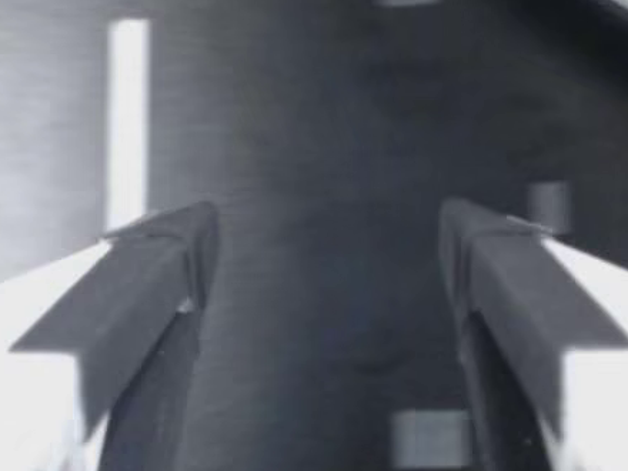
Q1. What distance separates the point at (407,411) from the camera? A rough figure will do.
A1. 32 cm

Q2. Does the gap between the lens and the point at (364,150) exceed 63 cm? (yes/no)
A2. No

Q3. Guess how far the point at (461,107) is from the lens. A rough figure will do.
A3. 33 cm

